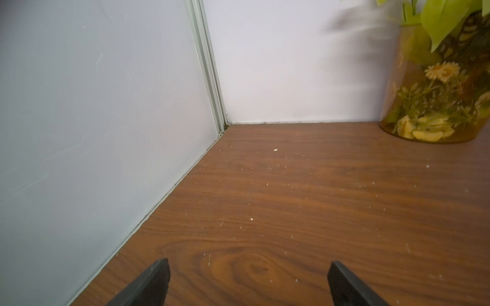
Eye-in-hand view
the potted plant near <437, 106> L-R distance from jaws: right: 315 mm
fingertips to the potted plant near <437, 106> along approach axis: 230 mm
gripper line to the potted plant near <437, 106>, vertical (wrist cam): up: 45 mm
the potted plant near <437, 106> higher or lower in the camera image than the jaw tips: higher
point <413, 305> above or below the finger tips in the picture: below
